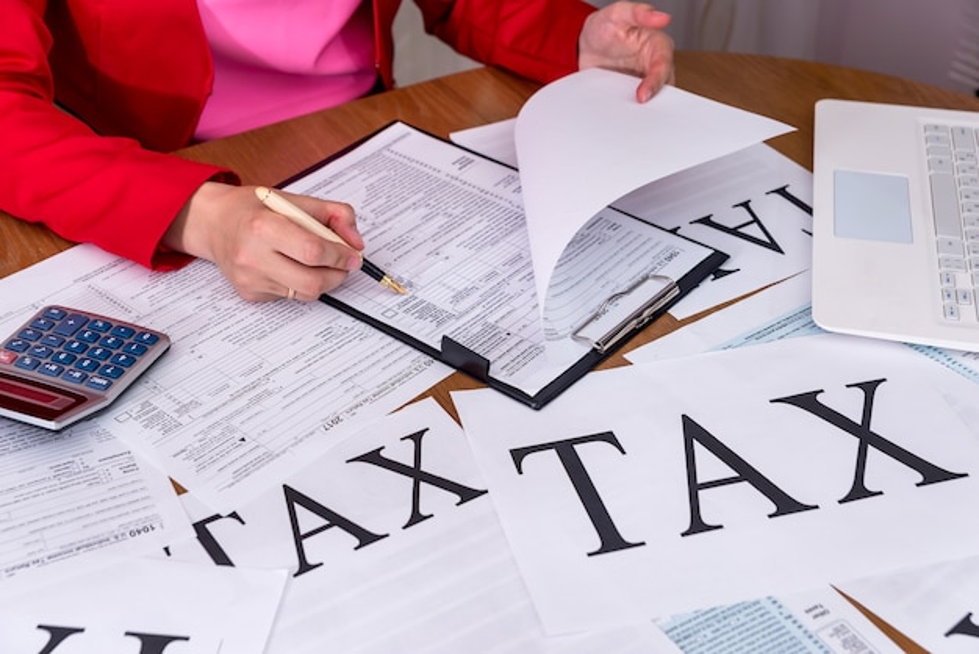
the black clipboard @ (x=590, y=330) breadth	0.24 m
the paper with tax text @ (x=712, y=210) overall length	0.30 m
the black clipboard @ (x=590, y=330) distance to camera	1.25 m
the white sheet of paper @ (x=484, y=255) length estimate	0.28 m
